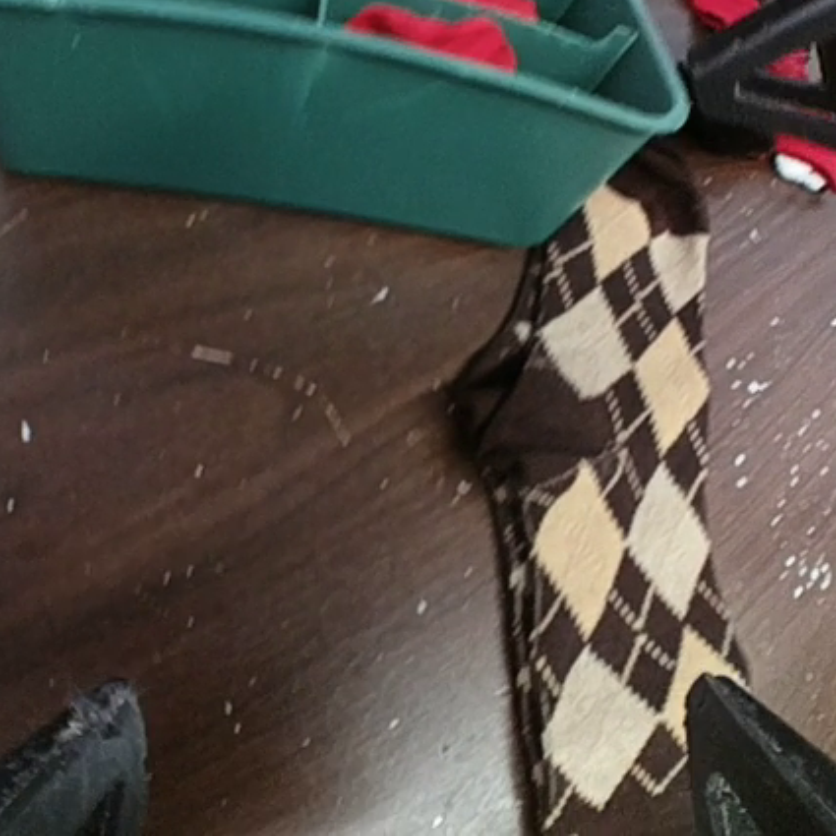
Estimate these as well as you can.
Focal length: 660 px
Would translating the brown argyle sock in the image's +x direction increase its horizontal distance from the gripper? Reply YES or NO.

YES

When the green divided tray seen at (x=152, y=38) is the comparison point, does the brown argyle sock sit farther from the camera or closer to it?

farther

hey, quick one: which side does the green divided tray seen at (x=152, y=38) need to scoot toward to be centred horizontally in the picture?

right

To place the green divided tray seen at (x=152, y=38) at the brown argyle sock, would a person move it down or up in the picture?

down

